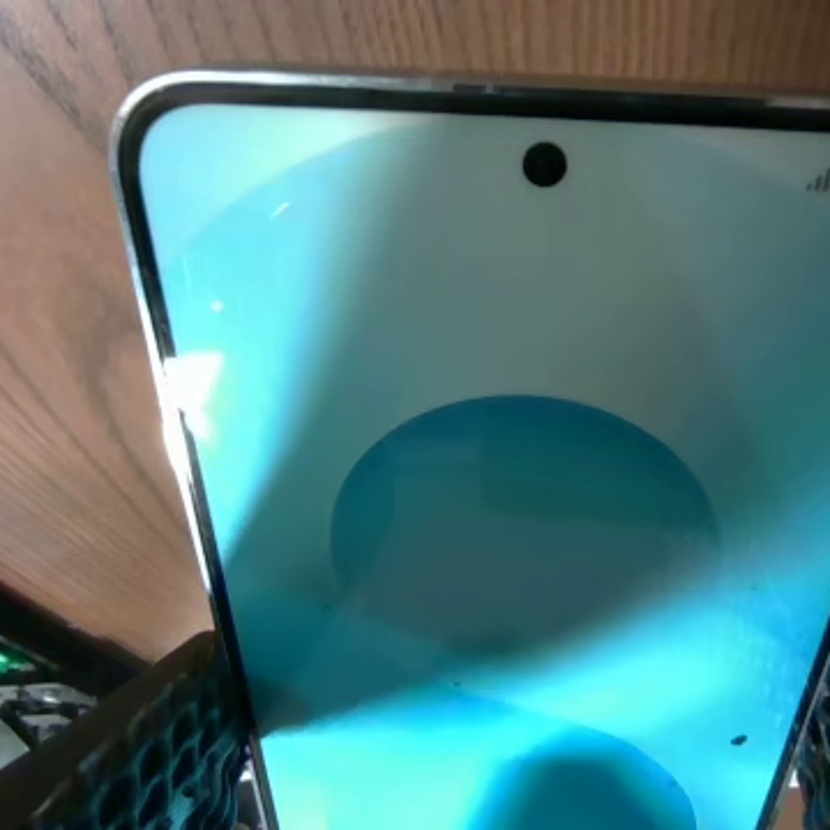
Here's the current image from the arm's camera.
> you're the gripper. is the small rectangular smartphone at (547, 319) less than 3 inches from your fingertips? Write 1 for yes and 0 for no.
1
